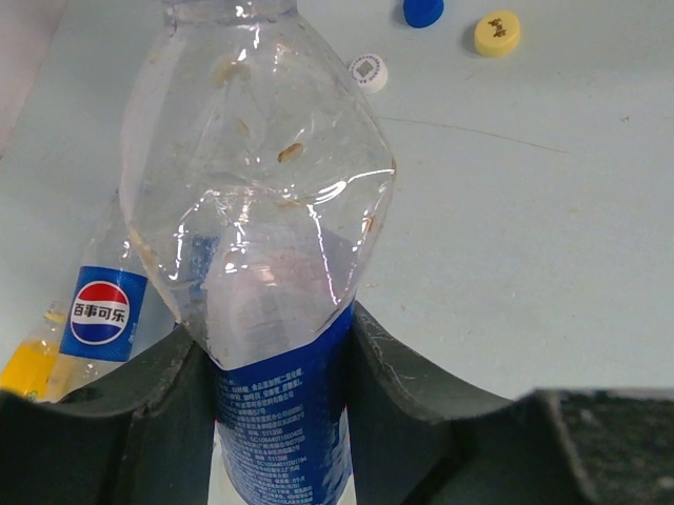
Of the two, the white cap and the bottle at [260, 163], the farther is the white cap.
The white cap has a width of 0.025 meters.
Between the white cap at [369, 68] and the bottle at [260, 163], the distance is 0.293 meters.
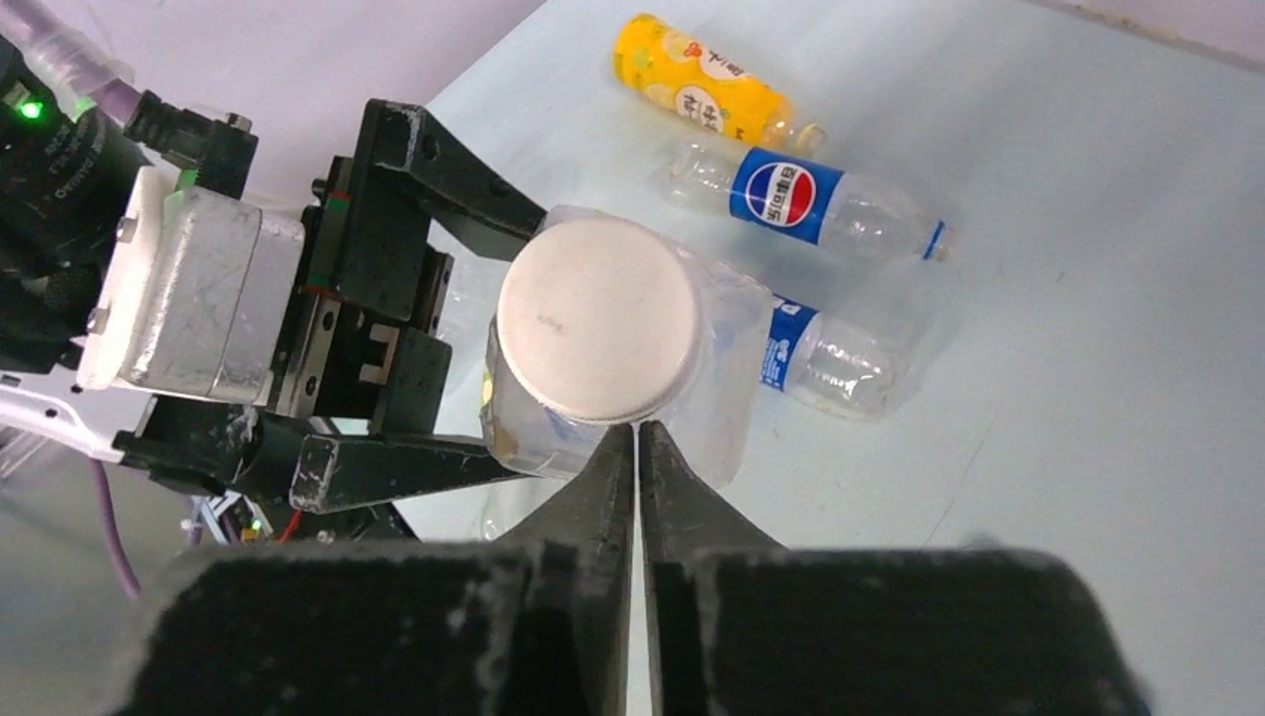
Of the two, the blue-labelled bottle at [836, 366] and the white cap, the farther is the blue-labelled bottle.
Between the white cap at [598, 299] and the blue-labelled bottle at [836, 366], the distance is 0.335 meters.
